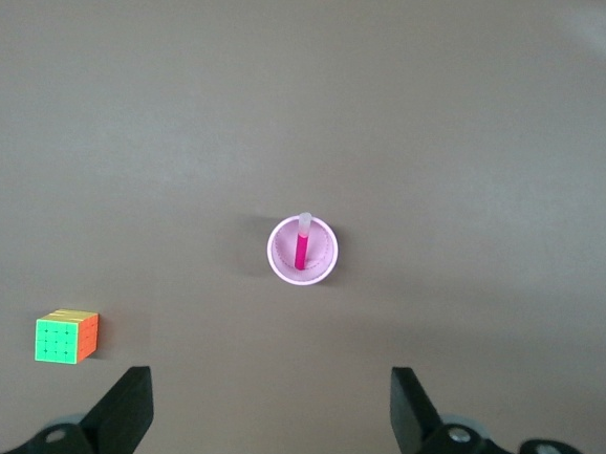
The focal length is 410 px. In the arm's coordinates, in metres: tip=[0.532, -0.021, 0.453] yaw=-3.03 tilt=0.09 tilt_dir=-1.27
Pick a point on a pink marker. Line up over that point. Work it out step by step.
Pink marker: pixel (305, 218)
Spot straight below the gripper: (296, 279)
Error right in the picture ≈ 0.015 m
Error up in the picture ≈ 0.088 m
Picture right, in the arm's axes = (cos(yaw), sin(yaw)) = (cos(-3.03), sin(-3.03)) = (-0.994, -0.111)
Picture up, in the arm's axes = (-sin(yaw), cos(yaw)) = (0.111, -0.994)
Move = error right · picture right + error up · picture up = 0.015 · (-0.994, -0.111) + 0.088 · (0.111, -0.994) = (-0.005, -0.089) m
Goal = tip + move = (0.532, -0.021) + (-0.005, -0.089) = (0.527, -0.110) m
Length of the move = √((-0.005)² + (-0.089)²) = 0.089 m
Lined up already (within 0.02 m)? 0.089 ≥ 0.02, so no
